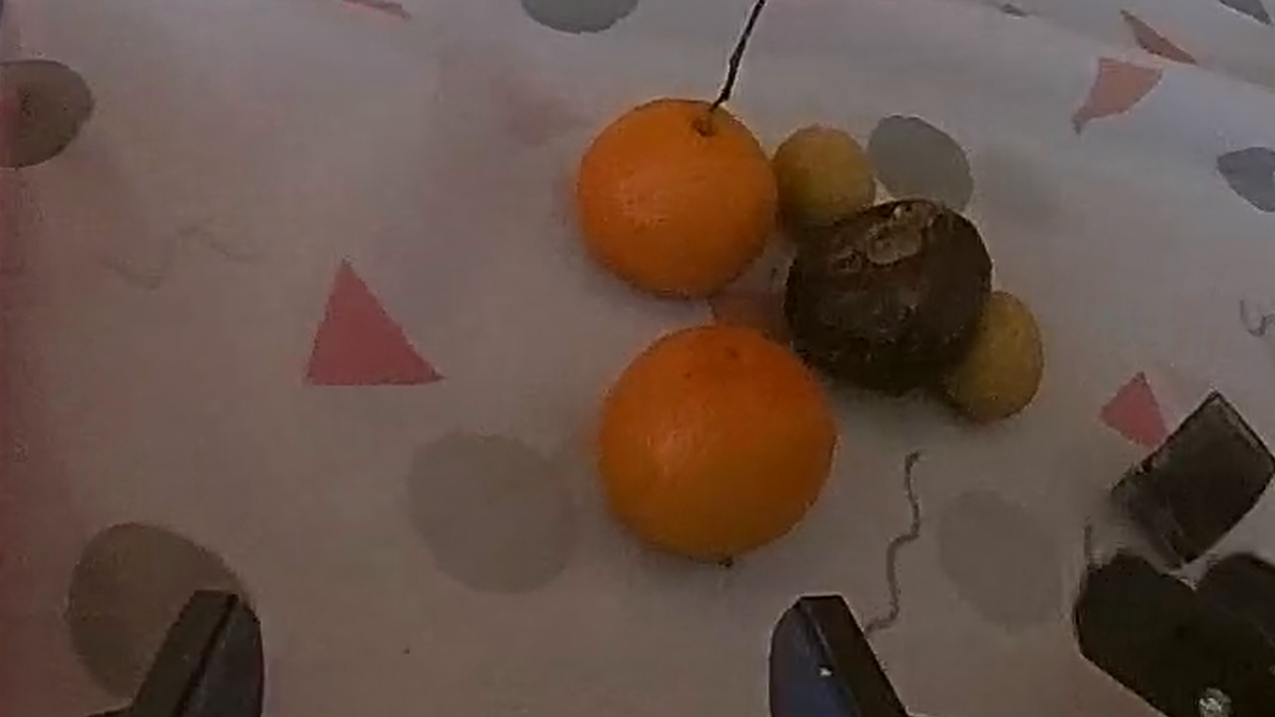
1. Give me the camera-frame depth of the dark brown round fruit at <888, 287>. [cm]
21.6 centimeters
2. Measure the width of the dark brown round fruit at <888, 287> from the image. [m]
0.040 meters
